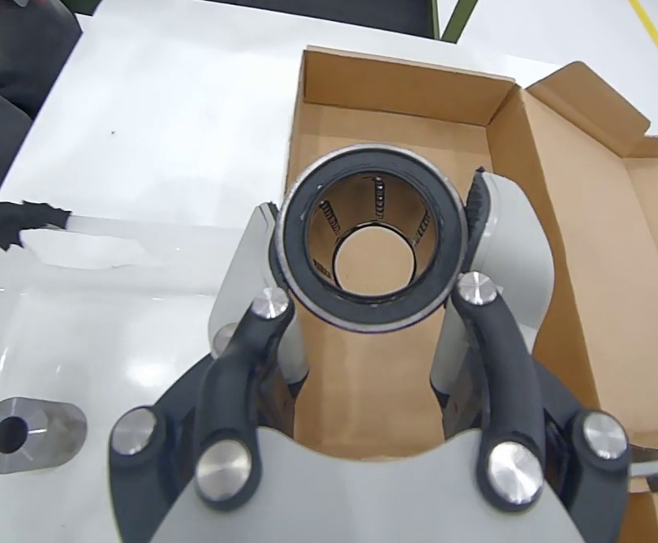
**how far away is the spot at (552, 47) from the camera in this shot
Give it in feet. Return JSON.**
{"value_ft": 4.6}

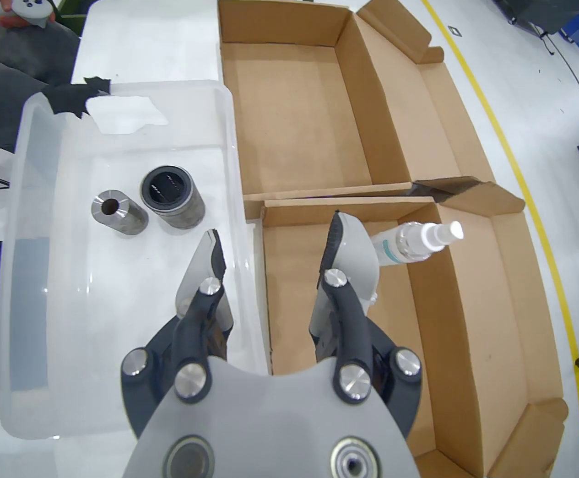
**how far away is the spot at (223, 36) from the camera in this shot
Give it in feet. Return JSON.**
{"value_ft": 1.1}

